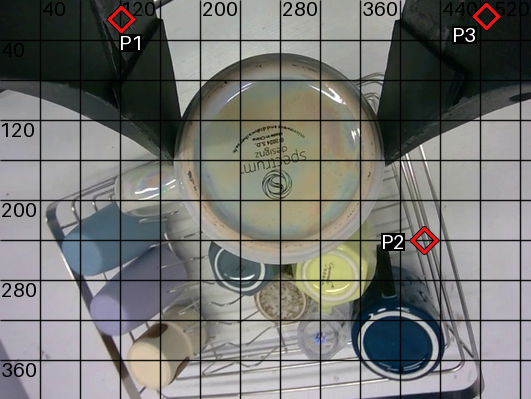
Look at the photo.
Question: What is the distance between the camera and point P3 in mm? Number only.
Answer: 70

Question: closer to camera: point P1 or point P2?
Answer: point P1

